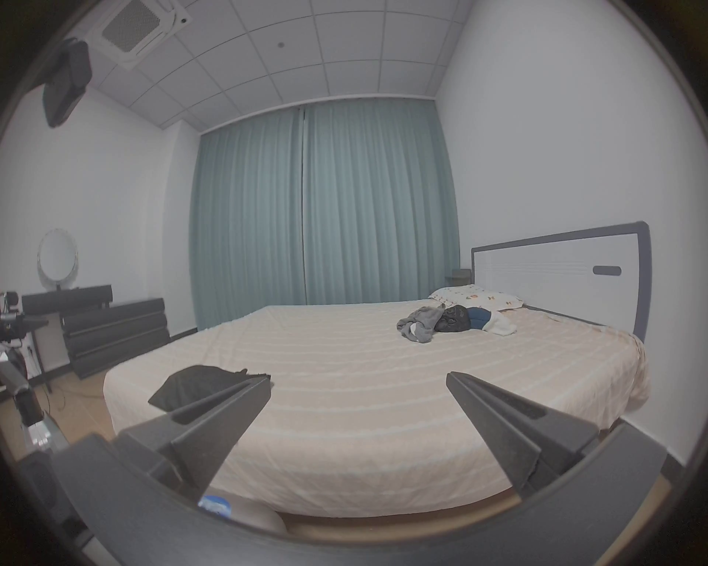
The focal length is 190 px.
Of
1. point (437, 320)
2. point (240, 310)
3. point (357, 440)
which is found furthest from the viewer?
point (240, 310)

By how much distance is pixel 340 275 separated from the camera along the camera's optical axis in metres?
2.01

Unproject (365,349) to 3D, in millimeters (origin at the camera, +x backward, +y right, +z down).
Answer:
(-707, 47, 250)

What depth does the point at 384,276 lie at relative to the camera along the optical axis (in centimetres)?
199.8

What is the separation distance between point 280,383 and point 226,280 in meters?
2.09

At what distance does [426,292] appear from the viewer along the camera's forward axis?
2015mm

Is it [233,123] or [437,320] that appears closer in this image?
[437,320]

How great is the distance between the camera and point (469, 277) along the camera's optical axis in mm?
1683

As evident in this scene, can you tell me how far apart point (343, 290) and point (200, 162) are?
2710mm

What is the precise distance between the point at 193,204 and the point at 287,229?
1499mm

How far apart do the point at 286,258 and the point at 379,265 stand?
1.02m

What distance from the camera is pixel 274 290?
204.9 centimetres

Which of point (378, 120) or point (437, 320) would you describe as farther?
point (378, 120)

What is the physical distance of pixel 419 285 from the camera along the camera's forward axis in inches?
78.96

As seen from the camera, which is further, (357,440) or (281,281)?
(281,281)

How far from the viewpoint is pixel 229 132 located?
190.8 centimetres

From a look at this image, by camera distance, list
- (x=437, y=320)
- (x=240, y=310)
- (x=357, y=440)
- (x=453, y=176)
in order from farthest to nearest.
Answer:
(x=240, y=310)
(x=453, y=176)
(x=437, y=320)
(x=357, y=440)

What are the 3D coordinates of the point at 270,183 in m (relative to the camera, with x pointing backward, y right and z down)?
(-1.954, -0.963, -1.155)

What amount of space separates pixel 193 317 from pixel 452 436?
9.499 ft

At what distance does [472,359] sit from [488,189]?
4.843ft

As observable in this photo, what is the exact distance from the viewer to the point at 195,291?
205.9 cm

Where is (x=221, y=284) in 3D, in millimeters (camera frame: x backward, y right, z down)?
(-2064, -1625, 9)

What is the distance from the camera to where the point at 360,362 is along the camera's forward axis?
60.4 centimetres
